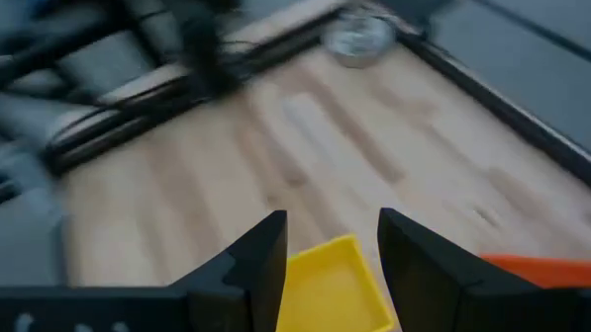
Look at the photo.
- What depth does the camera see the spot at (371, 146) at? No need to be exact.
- 57 centimetres
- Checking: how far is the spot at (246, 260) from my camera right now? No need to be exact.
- 7 centimetres
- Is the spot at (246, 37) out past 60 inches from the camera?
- nope
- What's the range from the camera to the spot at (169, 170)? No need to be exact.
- 62 centimetres
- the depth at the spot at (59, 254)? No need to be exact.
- 55 centimetres
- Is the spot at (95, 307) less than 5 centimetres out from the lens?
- yep
